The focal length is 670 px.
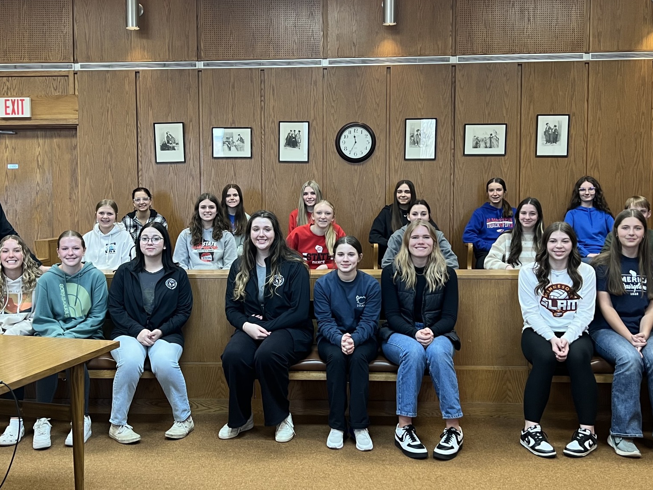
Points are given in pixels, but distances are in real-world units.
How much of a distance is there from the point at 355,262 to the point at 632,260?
174 centimetres

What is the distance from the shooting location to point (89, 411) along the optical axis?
14.5 ft

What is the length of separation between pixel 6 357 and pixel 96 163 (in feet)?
15.7

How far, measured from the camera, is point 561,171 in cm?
716

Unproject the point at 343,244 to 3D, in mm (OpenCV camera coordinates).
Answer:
(101, -5, 4229)

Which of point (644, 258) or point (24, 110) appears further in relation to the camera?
point (24, 110)

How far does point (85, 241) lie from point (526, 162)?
4533mm

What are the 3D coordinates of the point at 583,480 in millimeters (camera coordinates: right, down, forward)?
(1329, 1226, 3556)

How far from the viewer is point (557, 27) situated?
23.1ft

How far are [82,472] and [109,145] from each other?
4875 mm

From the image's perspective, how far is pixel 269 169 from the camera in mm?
7271

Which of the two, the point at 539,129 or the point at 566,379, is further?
the point at 539,129

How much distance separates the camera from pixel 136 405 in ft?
15.0

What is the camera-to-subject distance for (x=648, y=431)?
14.3ft

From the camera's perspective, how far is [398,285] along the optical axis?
14.1ft

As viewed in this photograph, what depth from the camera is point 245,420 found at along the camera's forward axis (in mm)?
4123

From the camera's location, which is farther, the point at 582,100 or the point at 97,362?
the point at 582,100

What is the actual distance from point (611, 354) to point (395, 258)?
1.39 m

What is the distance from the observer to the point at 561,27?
23.1 ft

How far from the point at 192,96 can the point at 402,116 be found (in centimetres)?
227

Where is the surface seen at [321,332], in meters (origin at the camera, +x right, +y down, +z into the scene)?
(-0.04, 0.55, 4.21)
